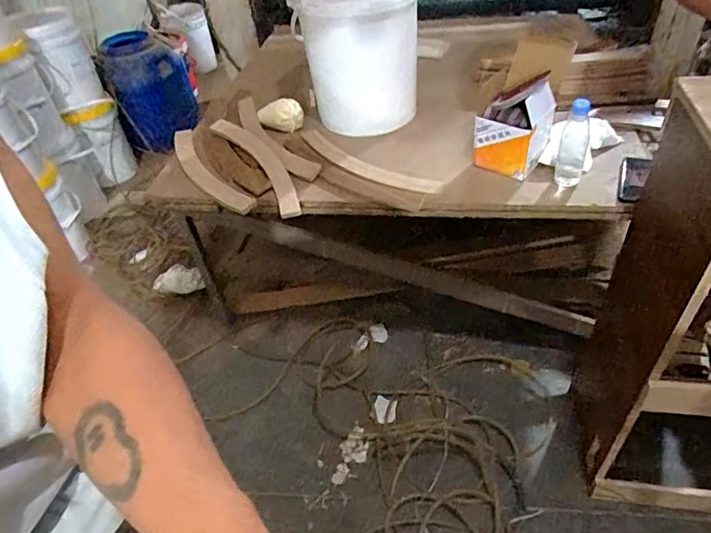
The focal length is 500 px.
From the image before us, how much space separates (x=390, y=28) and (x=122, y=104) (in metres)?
1.92

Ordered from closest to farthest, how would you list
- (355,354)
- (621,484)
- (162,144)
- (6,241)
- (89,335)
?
(6,241) → (89,335) → (621,484) → (355,354) → (162,144)

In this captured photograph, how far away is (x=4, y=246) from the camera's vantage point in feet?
0.85

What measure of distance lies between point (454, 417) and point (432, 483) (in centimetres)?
18.7

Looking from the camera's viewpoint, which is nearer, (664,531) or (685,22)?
(664,531)

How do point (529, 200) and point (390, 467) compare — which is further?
point (390, 467)

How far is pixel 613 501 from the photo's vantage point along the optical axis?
3.959 feet

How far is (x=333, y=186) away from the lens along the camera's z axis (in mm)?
1167

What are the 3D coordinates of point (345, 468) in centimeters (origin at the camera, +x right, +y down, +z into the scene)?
(-2.6, 56.1, 138.2)

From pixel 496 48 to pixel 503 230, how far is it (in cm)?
62.5

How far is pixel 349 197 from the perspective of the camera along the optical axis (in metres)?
1.14

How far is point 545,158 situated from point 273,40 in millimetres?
1279

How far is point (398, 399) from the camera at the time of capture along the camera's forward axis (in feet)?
4.89

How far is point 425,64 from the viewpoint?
5.513 ft

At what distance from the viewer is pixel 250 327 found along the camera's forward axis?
178.9cm

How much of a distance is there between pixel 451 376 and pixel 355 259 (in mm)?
490

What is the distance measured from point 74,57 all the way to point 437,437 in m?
2.39

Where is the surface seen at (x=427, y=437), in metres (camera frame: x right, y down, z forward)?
(0.204, 0.479, 1.377)

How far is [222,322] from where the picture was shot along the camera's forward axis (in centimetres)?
178.3

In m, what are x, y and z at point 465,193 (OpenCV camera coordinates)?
(0.244, -0.162, 1.085)

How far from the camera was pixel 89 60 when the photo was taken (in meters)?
2.48

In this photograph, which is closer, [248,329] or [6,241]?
[6,241]

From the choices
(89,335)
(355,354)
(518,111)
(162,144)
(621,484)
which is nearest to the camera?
(89,335)
